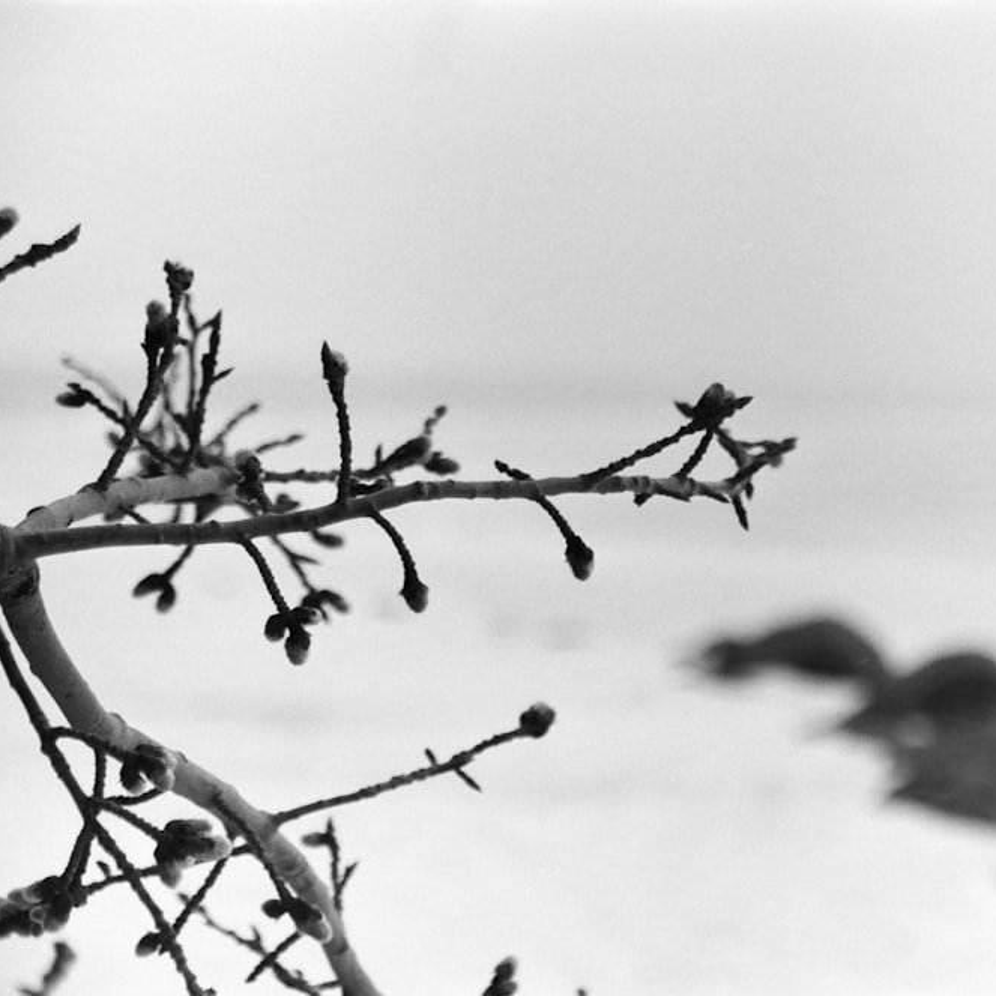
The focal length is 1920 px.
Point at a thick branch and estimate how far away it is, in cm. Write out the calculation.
Location: (355, 511)
Edges: (18, 541), (733, 487)
Span in the image = √((733 − 18)² + (541 − 487)²) = 717 px
Physical span ≈ 31.6 cm
Depth = focal length × physical span ÷ span in the image = 1920 × 31.6 ÷ 717 = 84.6 cm
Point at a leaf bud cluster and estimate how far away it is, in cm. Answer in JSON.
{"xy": [30, 908], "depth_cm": 82.3}
